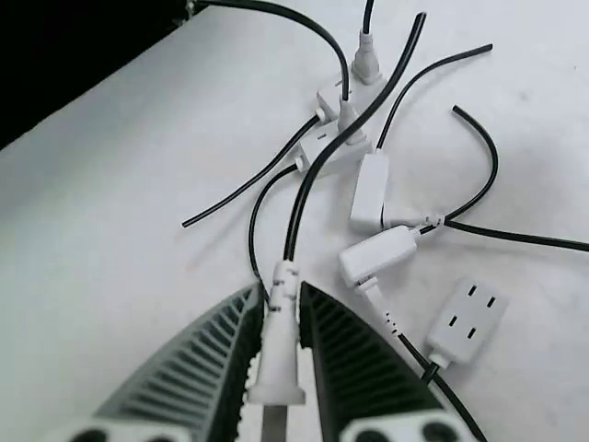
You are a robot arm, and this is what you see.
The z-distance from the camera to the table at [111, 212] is 35 cm.
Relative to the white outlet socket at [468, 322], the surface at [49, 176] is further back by 13 cm.
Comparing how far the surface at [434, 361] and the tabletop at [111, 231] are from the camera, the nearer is the surface at [434, 361].
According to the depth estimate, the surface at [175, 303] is 31 cm from the camera.
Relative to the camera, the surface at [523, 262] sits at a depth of 26 cm.
